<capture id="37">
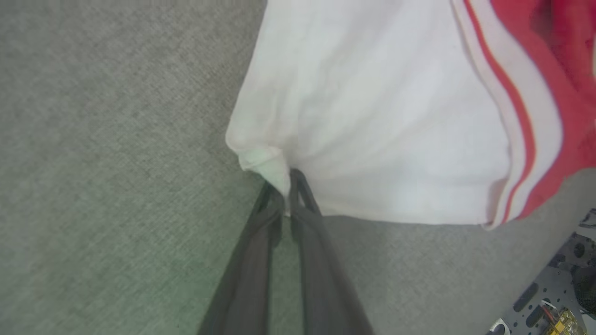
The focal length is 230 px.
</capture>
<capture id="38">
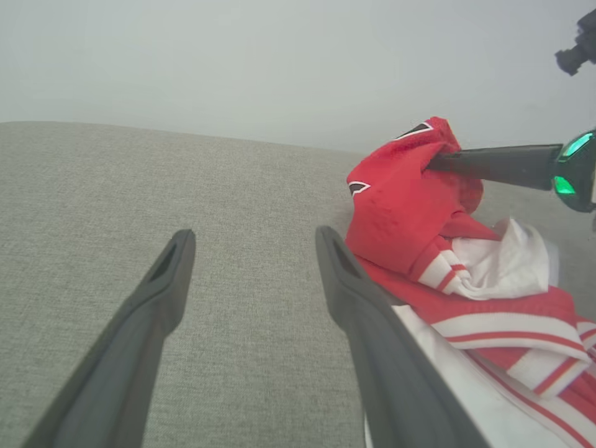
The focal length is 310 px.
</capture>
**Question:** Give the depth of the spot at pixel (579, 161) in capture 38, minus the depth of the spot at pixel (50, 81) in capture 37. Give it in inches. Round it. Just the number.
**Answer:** 4

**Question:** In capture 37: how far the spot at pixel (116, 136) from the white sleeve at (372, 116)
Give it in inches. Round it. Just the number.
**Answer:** 4

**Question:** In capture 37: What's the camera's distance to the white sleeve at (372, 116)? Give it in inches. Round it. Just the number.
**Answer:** 4

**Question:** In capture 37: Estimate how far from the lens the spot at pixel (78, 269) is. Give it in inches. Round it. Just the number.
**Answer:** 3

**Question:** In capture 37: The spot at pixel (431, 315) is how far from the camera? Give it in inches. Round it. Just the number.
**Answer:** 4

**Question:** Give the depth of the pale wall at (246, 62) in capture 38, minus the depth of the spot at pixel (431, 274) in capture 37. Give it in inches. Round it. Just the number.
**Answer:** 16

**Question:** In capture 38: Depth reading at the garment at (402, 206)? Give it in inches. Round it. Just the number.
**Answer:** 9

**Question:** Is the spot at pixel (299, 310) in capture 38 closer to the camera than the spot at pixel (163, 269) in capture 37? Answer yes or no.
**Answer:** No.

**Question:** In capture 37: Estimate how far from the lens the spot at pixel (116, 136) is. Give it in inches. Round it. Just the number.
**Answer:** 3

